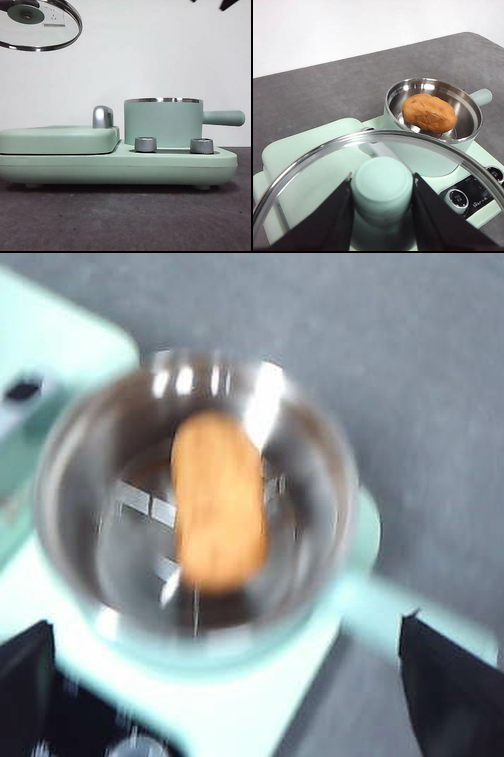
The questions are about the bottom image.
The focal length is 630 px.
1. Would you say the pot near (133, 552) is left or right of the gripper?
Left.
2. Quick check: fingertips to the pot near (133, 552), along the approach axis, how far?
About 20cm.
